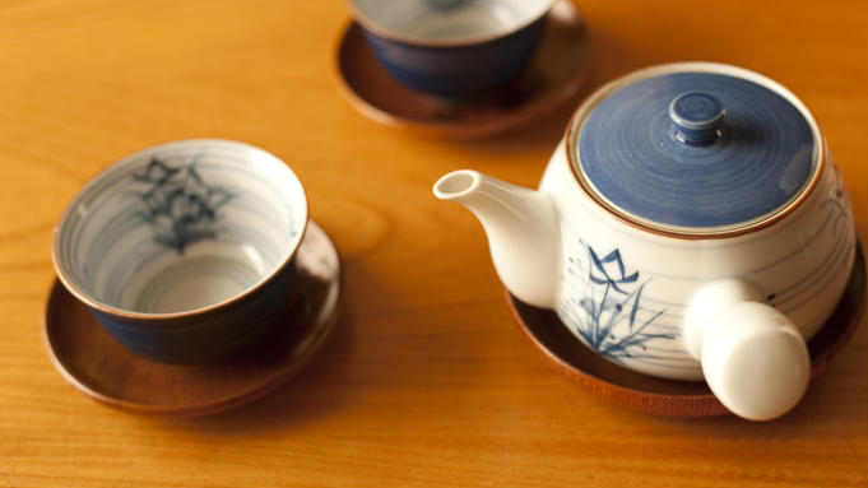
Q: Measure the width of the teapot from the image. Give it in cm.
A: 14.1
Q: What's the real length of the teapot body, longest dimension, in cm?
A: 10.5
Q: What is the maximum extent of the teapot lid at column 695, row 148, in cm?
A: 9.1
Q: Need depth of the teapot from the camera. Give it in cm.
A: 49.2
